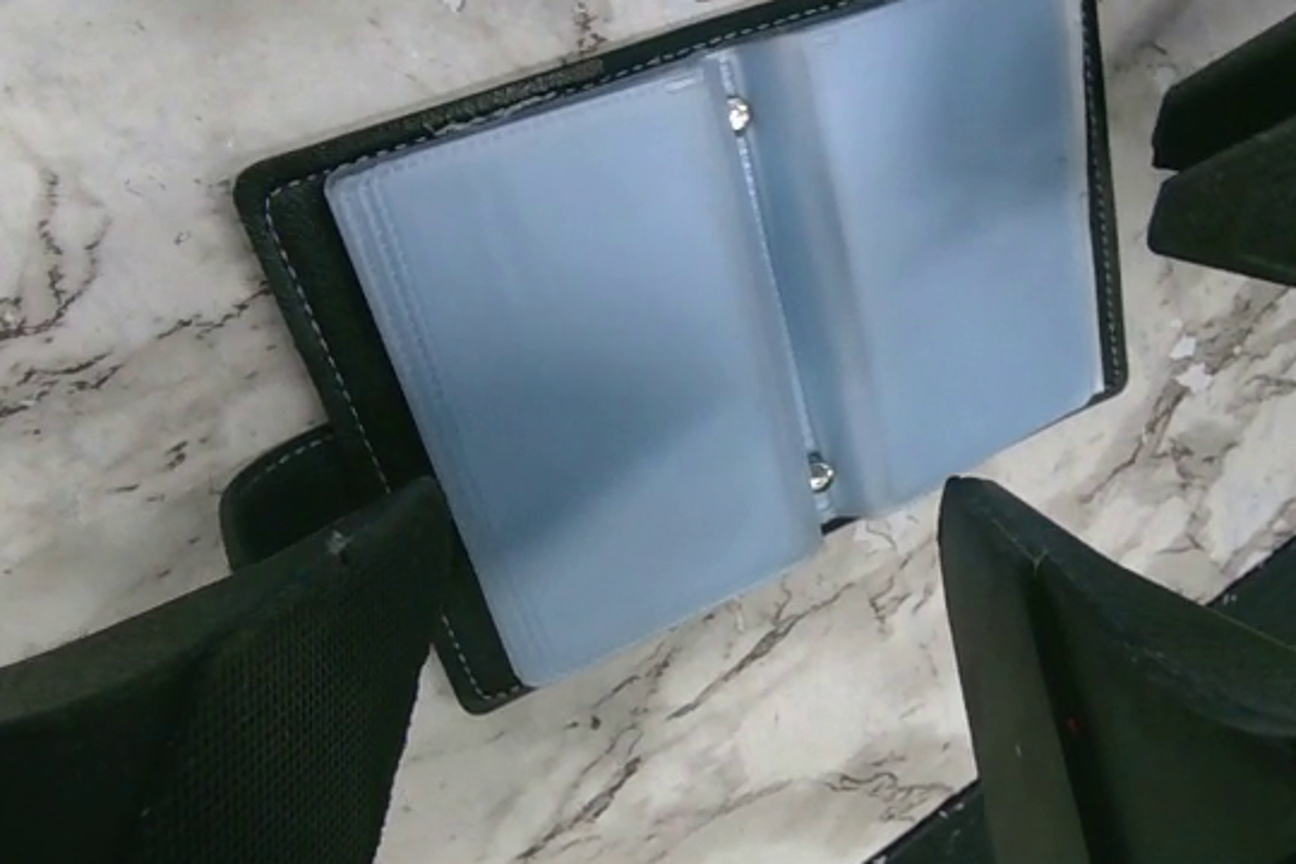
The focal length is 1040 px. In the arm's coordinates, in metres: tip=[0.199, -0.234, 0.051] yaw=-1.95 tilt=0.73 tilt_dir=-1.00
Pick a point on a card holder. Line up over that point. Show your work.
Card holder: pixel (654, 315)
Going straight down, the gripper lands at: (612, 430)
Offset right in the picture ≈ 0.008 m
Offset up in the picture ≈ 0.019 m
Picture right, in the arm's axes = (cos(yaw), sin(yaw)) = (cos(-1.95), sin(-1.95)) = (-0.370, -0.929)
Picture up, in the arm's axes = (-sin(yaw), cos(yaw)) = (0.929, -0.370)
Move = offset right × picture right + offset up × picture up = 0.008 × (-0.370, -0.929) + 0.019 × (0.929, -0.370) = (0.015, -0.014) m
Goal = tip + move = (0.199, -0.234) + (0.015, -0.014) = (0.214, -0.248) m
Distance to move = √(0.015² + (-0.014)²) = 0.021 m
Lined up before the move (within 0.02 m)? 0.021 ≥ 0.02, so no
